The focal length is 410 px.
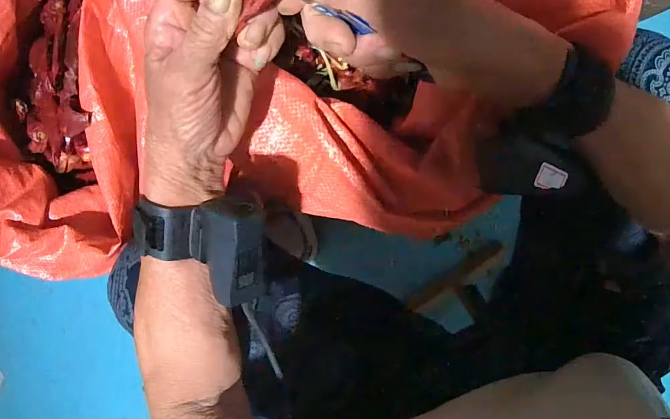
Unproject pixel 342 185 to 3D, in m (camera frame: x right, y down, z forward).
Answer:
(0.005, -0.016, 0.283)

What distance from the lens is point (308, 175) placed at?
29.8 cm

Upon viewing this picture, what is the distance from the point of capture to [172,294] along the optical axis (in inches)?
9.77

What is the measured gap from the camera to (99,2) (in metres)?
0.321

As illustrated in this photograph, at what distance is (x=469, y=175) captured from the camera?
25.0cm

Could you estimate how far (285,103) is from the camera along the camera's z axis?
0.285m

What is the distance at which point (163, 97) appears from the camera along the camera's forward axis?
7.48 inches

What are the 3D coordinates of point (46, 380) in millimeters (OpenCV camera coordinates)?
(-325, 186, 344)

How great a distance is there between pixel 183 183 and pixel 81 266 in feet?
0.651

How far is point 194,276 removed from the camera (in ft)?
0.830

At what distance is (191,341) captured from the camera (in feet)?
0.837

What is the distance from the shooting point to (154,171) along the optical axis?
219 millimetres

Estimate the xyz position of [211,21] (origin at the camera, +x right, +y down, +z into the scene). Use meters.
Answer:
(-0.061, -0.090, 0.177)
